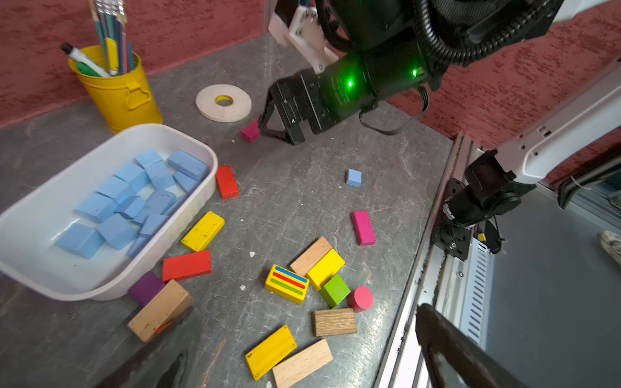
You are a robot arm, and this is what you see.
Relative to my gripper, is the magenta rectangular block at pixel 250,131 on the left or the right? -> Left.
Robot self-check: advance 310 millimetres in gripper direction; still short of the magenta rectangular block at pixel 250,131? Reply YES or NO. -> YES.
